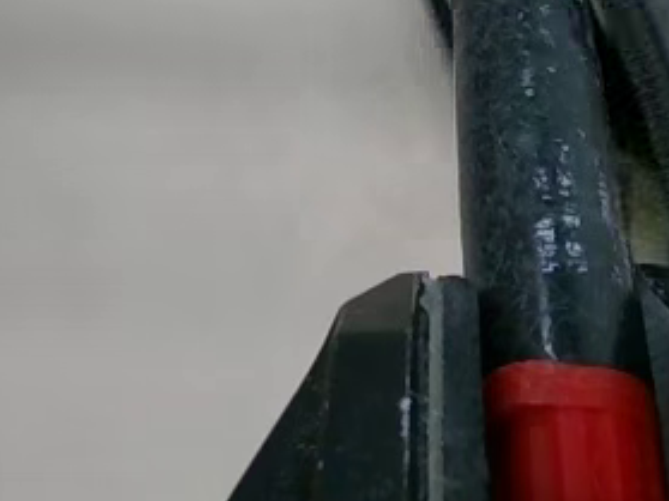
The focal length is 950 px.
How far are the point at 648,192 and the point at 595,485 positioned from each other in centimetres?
5.8

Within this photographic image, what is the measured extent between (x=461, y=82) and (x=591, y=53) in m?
0.02

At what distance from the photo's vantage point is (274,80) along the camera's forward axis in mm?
206

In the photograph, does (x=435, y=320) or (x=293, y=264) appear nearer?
(x=435, y=320)

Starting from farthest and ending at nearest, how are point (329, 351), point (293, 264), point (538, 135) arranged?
point (293, 264)
point (538, 135)
point (329, 351)

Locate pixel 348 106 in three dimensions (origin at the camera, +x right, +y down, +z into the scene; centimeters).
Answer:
(0.4, -3.1, 20.3)

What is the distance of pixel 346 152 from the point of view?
0.20 m

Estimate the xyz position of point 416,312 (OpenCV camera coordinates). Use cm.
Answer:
(0.7, 0.5, 8.0)

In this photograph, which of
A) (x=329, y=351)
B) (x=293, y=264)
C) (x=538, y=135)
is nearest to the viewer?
(x=329, y=351)

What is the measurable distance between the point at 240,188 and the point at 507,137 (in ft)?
0.32

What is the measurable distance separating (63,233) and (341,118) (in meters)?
0.06

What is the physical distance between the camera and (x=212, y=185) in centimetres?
19.2

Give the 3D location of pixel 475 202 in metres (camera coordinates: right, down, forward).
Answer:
(0.015, -0.005, 0.099)

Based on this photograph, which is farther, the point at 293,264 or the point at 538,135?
the point at 293,264

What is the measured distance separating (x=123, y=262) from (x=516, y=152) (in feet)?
0.34

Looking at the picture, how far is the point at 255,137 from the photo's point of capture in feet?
0.65

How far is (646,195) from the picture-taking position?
0.12 m

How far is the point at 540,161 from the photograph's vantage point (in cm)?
9.8

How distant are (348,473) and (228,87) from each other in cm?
15.1

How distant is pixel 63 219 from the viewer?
0.620 ft

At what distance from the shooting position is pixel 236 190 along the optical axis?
19.2cm

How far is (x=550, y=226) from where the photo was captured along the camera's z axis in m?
0.09
